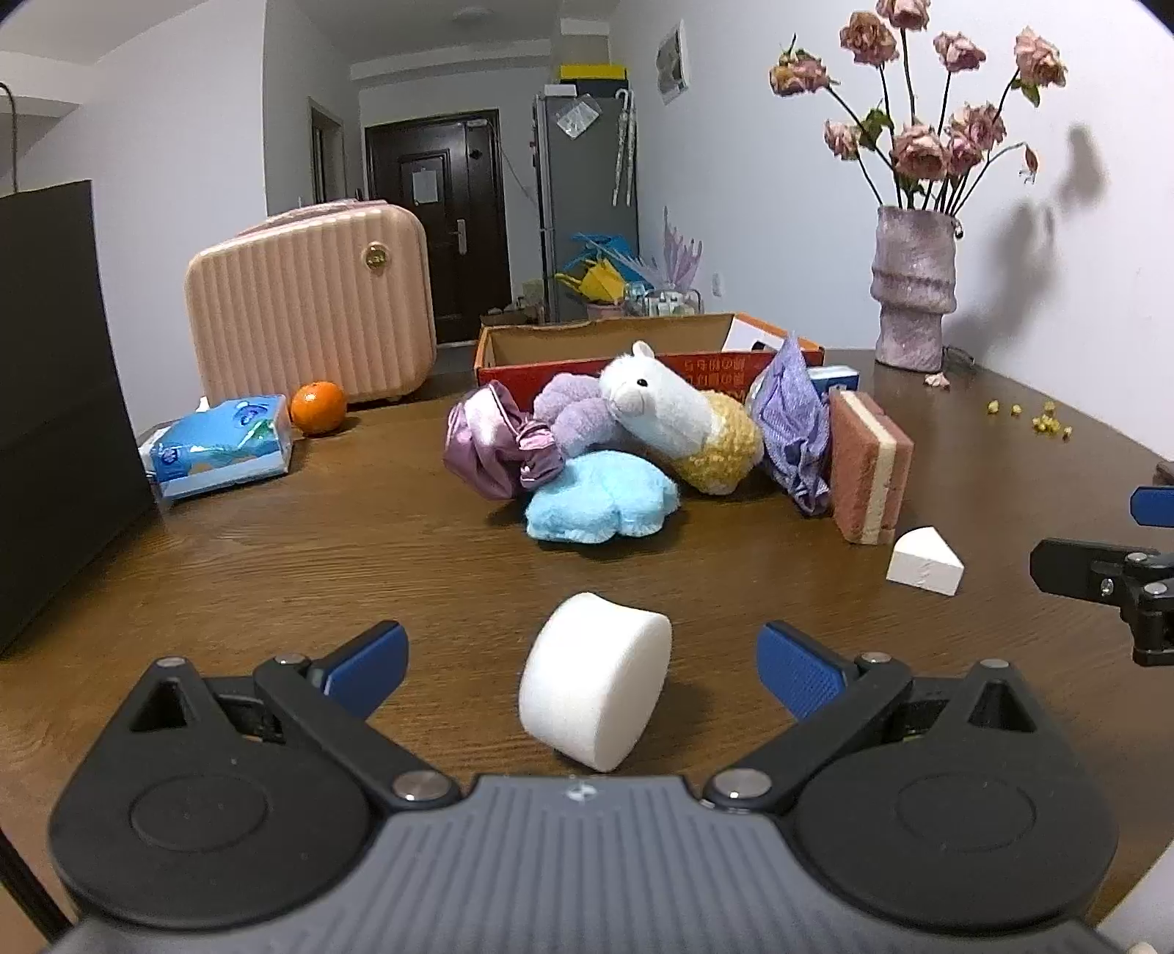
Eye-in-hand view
Sweeping the pink sponge block at (870, 467) away from the white round sponge means moving it which way in the image, right or left?
right
In the camera's view, which way would the white round sponge need to slide to line up with the pink sponge block at (870, 467): right or left?
right
Would the white round sponge have a bigger row number than the blue plush in an image array where row 0 is the top?
yes
Treating the image as a 2D array with row 0 at the bottom, is the pink sponge block at (870, 467) in a lower-numbered row than the white round sponge?
no
A rangefinder aimed at the white round sponge accidentally measured the blue plush instead. Is the resulting reading for the white round sponge too low or too high?
too high
A gripper sweeps horizontally across the image from the right edge to the left edge. Which does it pass first, the blue tissue pack or the blue plush?
the blue plush
